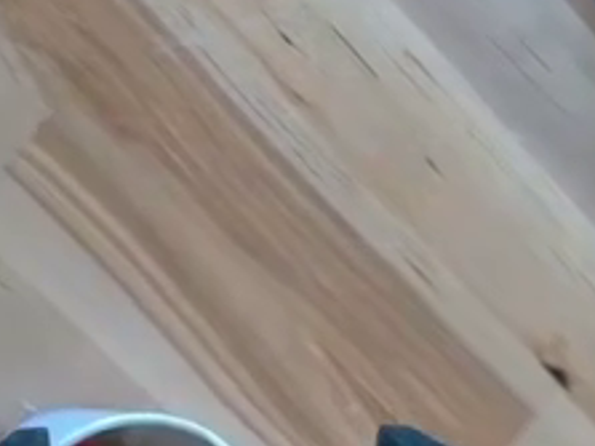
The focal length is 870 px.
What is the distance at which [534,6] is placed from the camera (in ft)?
0.98

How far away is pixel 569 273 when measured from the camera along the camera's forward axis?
0.29 meters

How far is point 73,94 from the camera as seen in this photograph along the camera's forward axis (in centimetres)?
23.5

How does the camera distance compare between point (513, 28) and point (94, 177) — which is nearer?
point (94, 177)

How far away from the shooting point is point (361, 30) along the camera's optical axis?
273 mm

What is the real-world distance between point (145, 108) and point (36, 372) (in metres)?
0.08

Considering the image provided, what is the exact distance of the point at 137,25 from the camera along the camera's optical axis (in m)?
0.24

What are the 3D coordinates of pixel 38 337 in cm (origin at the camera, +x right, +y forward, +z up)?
(-7.0, 22.5, -3.0)

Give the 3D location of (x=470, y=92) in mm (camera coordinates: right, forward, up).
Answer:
(51, 286, 39)

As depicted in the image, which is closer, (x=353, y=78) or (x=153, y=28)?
(x=153, y=28)

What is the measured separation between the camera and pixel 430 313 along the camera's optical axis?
273mm

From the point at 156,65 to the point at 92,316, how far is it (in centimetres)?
7.2

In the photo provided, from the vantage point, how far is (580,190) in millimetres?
298

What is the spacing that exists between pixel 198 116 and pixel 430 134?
0.241 feet

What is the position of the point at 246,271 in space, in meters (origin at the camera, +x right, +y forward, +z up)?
(-0.015, 0.251, -0.014)

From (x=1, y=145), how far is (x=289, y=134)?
0.273 feet

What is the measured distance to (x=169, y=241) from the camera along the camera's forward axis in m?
0.24

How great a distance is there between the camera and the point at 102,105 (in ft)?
0.78

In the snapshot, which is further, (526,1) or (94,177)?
(526,1)

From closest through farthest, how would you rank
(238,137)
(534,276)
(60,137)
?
(60,137)
(238,137)
(534,276)

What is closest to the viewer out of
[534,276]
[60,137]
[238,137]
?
[60,137]

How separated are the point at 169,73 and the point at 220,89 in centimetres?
1.5

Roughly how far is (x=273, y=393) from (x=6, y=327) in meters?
0.08
